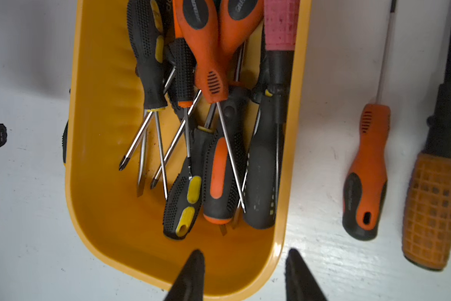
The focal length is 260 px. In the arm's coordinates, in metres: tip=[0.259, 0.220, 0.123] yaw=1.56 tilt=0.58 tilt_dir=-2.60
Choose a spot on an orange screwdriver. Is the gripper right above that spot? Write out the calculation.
Orange screwdriver: pixel (364, 188)
Spot straight below the gripper: (271, 216)
Offset right in the picture ≈ 0.051 m
Offset up in the picture ≈ 0.010 m
Picture right, in the arm's axes = (cos(yaw), sin(yaw)) = (cos(1.56), sin(1.56)) = (0.011, 1.000)
Picture up, in the arm's axes = (-sin(yaw), cos(yaw)) = (-1.000, 0.011)
Move = offset right × picture right + offset up × picture up = 0.051 × (0.011, 1.000) + 0.010 × (-1.000, 0.011) = (-0.009, 0.051) m
New position = tip + move = (0.259, 0.220) + (-0.009, 0.051) = (0.250, 0.271) m
Distance to move = √((-0.009)² + 0.051²) = 0.052 m
Lined up (within 0.02 m)? 0.052 ≥ 0.02, so no
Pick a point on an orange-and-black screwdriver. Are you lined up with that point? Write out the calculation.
Orange-and-black screwdriver: pixel (430, 211)
Spot straight below the gripper: (271, 216)
Offset right in the picture ≈ 0.087 m
Offset up in the picture ≈ 0.001 m
Picture right, in the arm's axes = (cos(yaw), sin(yaw)) = (cos(1.56), sin(1.56)) = (0.011, 1.000)
Picture up, in the arm's axes = (-sin(yaw), cos(yaw)) = (-1.000, 0.011)
Move = offset right × picture right + offset up × picture up = 0.087 × (0.011, 1.000) + 0.001 × (-1.000, 0.011) = (0.000, 0.087) m
New position = tip + move = (0.259, 0.220) + (0.000, 0.087) = (0.259, 0.307) m
Distance to move = √(0.000² + 0.087²) = 0.087 m
Lined up (within 0.02 m)? 0.087 ≥ 0.02, so no
